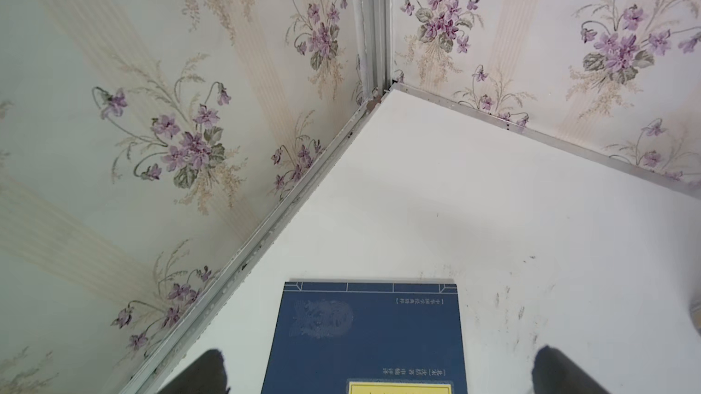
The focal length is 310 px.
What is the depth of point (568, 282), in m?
0.330
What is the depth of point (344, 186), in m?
0.413
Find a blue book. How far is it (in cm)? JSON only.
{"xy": [366, 368], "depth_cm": 28.3}
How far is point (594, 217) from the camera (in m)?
0.373
